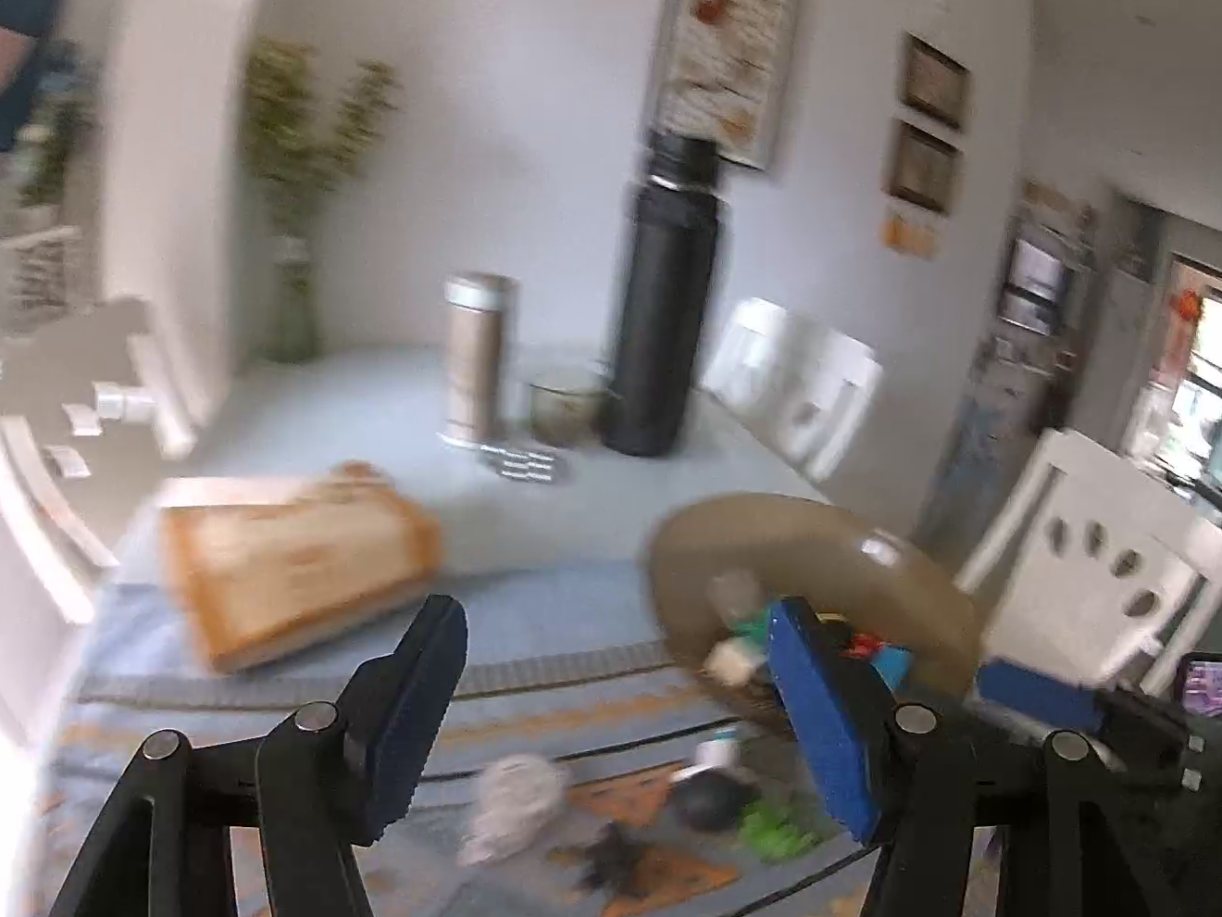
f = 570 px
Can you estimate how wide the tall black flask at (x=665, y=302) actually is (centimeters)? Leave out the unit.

9.9

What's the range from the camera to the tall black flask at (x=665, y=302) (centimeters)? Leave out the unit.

60.0

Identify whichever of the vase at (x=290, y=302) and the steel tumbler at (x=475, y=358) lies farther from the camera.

vase

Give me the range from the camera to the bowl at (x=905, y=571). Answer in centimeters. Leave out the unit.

42.7

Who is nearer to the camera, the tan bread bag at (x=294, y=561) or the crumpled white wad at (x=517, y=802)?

crumpled white wad

